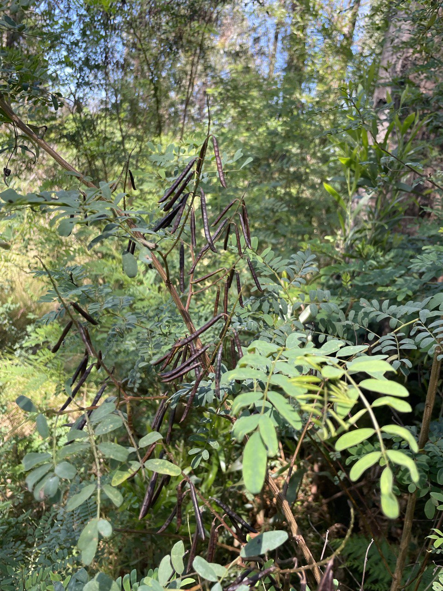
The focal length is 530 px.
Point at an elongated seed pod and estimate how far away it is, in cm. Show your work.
Pixel: (206, 221)
Endpoints: (200, 189), (212, 251)
Apparent size = sqrt((212 - 200)^2 + (251 - 189)^2) = 63 px
Actual size: about 4.0 cm
Depth = focal length * actual size / apparent size = 530 * 4.0 / 63 = 33.7 cm
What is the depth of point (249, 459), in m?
0.228
